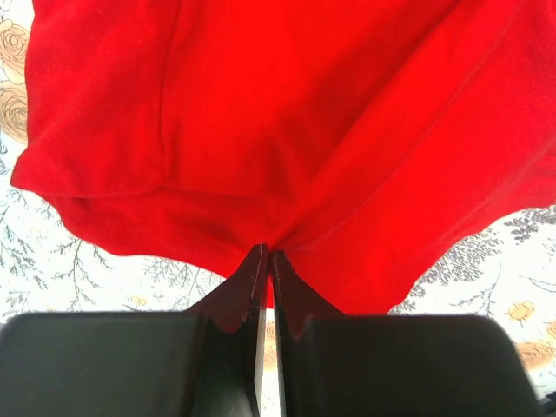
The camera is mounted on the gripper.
The camera depth at the red t-shirt seen at <287, 130> is 186mm.
The z-distance from the camera to point <344, 268> is 203mm.
The distance separating point <85, 52> and the red t-shirt seen at <287, 130> is roughly 109mm.
Relative to the camera, point <277, 256> sits at a depth of 126mm.
